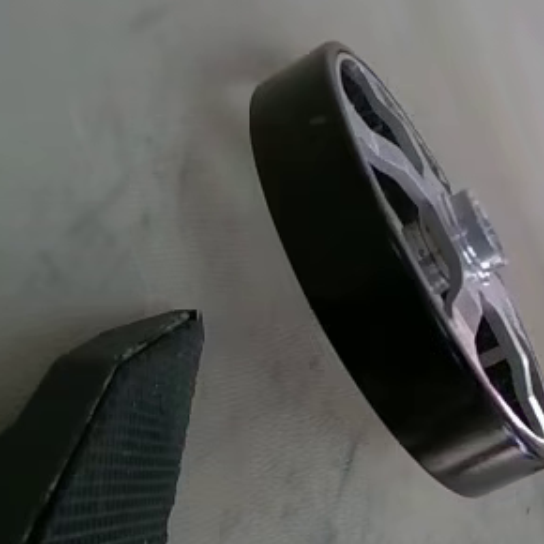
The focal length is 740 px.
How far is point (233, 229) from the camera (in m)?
0.128
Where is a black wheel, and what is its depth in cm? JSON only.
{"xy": [396, 256], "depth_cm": 9.9}
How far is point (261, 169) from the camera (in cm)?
10.8
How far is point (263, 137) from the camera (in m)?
0.109
